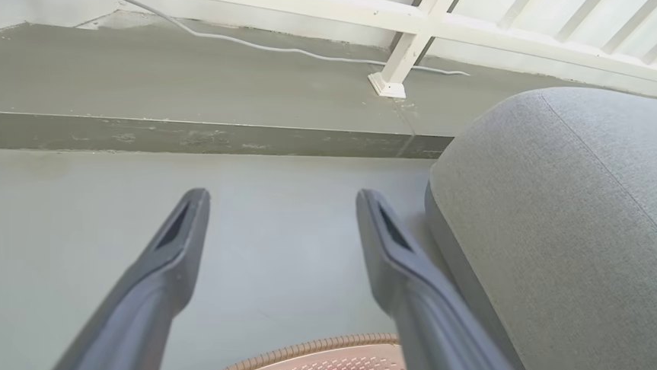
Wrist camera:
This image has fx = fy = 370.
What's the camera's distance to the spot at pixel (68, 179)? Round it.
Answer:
roughly 49 centimetres
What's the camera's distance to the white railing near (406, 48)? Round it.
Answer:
roughly 76 centimetres
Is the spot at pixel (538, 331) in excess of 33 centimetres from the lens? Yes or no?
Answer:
yes
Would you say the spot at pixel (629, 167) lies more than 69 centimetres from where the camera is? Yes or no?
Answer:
no
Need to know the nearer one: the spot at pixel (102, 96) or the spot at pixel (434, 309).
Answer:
the spot at pixel (434, 309)
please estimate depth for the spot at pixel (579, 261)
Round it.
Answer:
roughly 43 centimetres
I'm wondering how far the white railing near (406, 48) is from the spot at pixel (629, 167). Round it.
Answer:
roughly 44 centimetres
